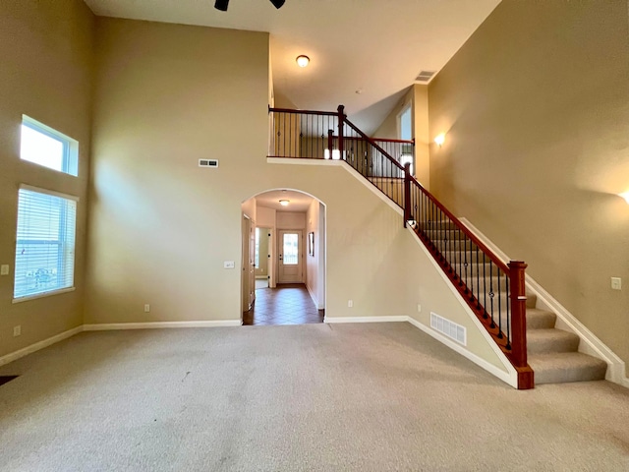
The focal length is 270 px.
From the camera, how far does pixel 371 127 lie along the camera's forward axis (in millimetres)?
9328

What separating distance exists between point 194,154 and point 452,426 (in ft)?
16.8

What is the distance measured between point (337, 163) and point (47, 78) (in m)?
4.47

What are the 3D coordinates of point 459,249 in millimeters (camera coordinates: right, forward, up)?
(2401, 4410, -220)

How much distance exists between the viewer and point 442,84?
19.6 feet

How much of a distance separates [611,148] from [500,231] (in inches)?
66.5

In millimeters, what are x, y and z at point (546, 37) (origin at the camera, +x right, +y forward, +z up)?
(3110, 3562, 2650)

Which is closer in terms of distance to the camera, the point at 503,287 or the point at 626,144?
the point at 626,144

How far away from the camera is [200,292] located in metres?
4.67

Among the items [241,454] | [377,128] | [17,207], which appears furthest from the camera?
[377,128]

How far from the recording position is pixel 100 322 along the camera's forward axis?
448 centimetres

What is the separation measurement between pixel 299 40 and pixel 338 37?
2.53ft

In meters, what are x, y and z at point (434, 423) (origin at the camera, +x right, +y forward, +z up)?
(0.95, 2.10, -1.48)

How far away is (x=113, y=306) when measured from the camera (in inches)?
177

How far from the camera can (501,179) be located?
14.2ft

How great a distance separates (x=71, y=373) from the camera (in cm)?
295

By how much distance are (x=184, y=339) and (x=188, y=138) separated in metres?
3.42

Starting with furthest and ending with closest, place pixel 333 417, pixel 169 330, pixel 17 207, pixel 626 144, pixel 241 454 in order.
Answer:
pixel 169 330
pixel 17 207
pixel 626 144
pixel 333 417
pixel 241 454

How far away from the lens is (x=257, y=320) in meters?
5.20

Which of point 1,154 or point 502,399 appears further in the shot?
point 1,154

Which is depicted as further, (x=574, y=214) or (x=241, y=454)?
(x=574, y=214)

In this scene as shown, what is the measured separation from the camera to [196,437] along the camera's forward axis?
195cm

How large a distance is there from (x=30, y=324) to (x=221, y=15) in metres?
5.53
